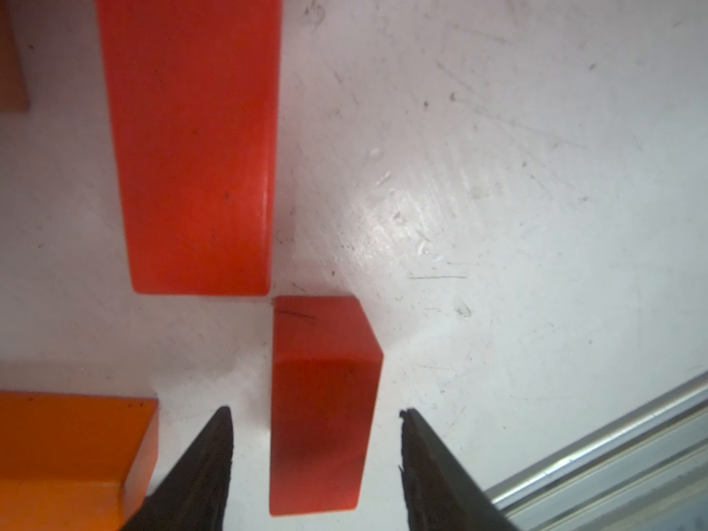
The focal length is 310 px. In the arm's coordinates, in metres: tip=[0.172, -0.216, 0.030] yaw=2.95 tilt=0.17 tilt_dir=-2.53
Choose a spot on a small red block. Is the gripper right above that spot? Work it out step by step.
Small red block: pixel (322, 363)
Spot straight below the gripper: (313, 425)
Offset right in the picture ≈ 0.001 m
Offset up in the picture ≈ 0.027 m
Picture right, in the arm's axes = (cos(yaw), sin(yaw)) = (cos(2.95), sin(2.95)) = (-0.982, 0.190)
Picture up, in the arm's axes = (-sin(yaw), cos(yaw)) = (-0.190, -0.982)
Move = offset right * picture right + offset up * picture up = 0.001 * (-0.982, 0.190) + 0.027 * (-0.190, -0.982) = (-0.006, -0.026) m
New position = tip + move = (0.172, -0.216) + (-0.006, -0.026) = (0.166, -0.242) m
Length of the move = sqrt((-0.006)^2 + (-0.026)^2) = 0.027 m
Lined up (within 0.02 m)? 0.027 >= 0.02, so no
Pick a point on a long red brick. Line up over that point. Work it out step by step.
Long red brick: pixel (195, 139)
Spot straight below the gripper: (313, 425)
Offset right in the picture ≈ -0.023 m
Offset up in the picture ≈ 0.078 m
Picture right, in the arm's axes = (cos(yaw), sin(yaw)) = (cos(2.95), sin(2.95)) = (-0.982, 0.190)
Picture up, in the arm's axes = (-sin(yaw), cos(yaw)) = (-0.190, -0.982)
Move = offset right * picture right + offset up * picture up = -0.023 * (-0.982, 0.190) + 0.078 * (-0.190, -0.982) = (0.008, -0.081) m
New position = tip + move = (0.172, -0.216) + (0.008, -0.081) = (0.180, -0.297) m
Length of the move = sqrt(0.008^2 + (-0.081)^2) = 0.081 m
Lined up to begin with (within 0.02 m)? 0.081 >= 0.02, so no
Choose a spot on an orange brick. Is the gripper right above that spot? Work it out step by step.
Orange brick: pixel (15, 453)
Spot straight below the gripper: (313, 425)
Offset right in the picture ≈ -0.085 m
Offset up in the picture ≈ -0.001 m
Picture right, in the arm's axes = (cos(yaw), sin(yaw)) = (cos(2.95), sin(2.95)) = (-0.982, 0.190)
Picture up, in the arm's axes = (-sin(yaw), cos(yaw)) = (-0.190, -0.982)
Move = offset right * picture right + offset up * picture up = -0.085 * (-0.982, 0.190) + (-0.001) * (-0.190, -0.982) = (0.084, -0.015) m
New position = tip + move = (0.172, -0.216) + (0.084, -0.015) = (0.256, -0.231) m
Length of the move = sqrt(0.084^2 + (-0.015)^2) = 0.085 m
Lined up (within 0.02 m)? 0.085 >= 0.02, so no
